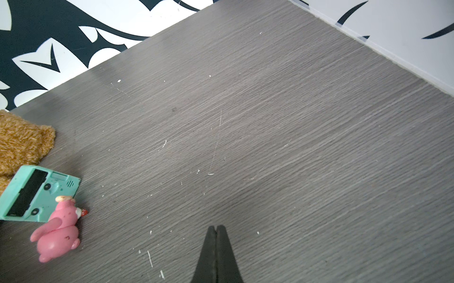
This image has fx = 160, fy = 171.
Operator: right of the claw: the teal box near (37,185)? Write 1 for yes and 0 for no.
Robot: 0
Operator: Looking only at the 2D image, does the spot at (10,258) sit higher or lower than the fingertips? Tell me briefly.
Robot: In the 2D image, the spot at (10,258) appears lower than the fingertips.
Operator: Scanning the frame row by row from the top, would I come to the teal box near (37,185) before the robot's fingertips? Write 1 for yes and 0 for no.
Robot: 1.
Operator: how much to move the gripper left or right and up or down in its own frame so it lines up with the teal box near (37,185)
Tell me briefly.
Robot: You'd move 22.6 centimetres left and 4.8 centimetres down.
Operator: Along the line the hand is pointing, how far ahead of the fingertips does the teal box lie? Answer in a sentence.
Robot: Measured along the approach axis, the fingertips are short of the teal box by 9.8 centimetres.
